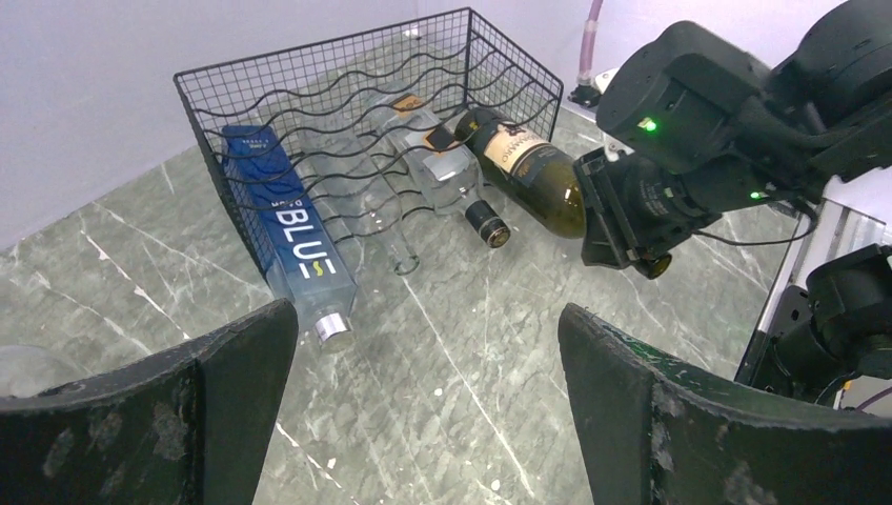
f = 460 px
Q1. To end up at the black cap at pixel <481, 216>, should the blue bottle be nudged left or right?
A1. right

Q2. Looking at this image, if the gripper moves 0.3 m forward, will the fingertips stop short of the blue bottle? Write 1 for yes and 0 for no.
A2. 0

